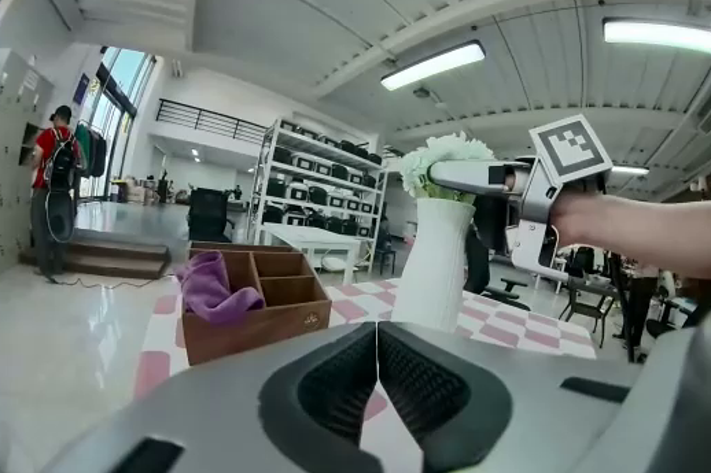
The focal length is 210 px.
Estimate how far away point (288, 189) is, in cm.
253.1
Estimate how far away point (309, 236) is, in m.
1.559
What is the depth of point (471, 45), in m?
1.320
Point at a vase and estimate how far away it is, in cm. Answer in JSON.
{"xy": [431, 285], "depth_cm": 23.5}
